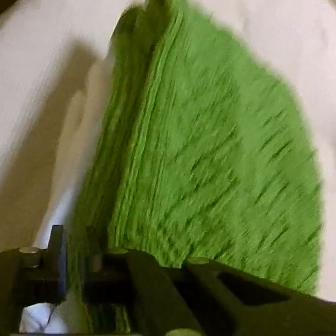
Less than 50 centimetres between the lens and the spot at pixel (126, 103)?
Yes.
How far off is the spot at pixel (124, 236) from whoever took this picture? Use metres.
0.150 metres.
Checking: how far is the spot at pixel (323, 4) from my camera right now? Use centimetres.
93.5 centimetres.
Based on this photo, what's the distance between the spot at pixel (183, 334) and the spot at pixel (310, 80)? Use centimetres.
55.5 centimetres.
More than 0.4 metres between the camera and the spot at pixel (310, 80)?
Yes.
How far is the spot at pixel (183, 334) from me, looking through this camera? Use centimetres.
6.3 centimetres.
